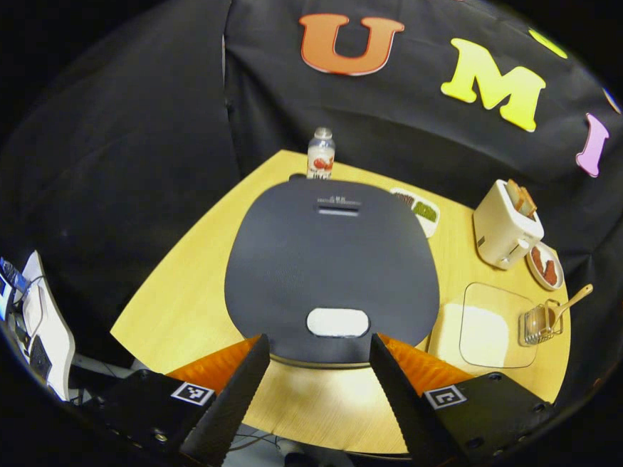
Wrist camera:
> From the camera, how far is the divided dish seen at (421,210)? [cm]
52.4 cm
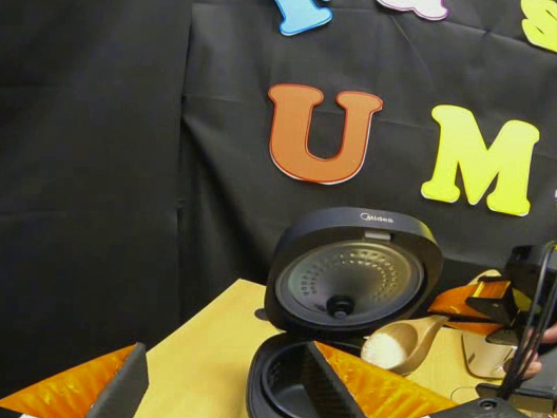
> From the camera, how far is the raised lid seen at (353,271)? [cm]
41.5 cm
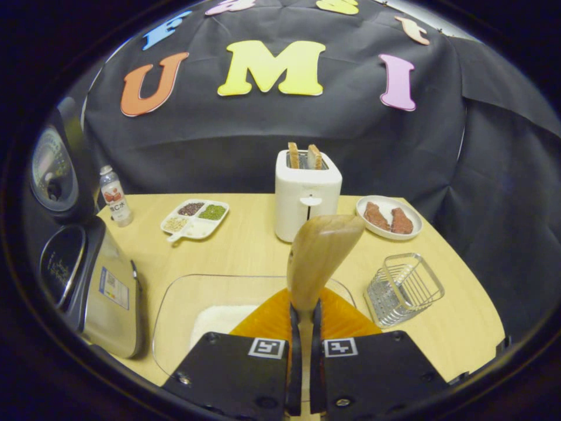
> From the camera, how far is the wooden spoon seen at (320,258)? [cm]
8.4 cm
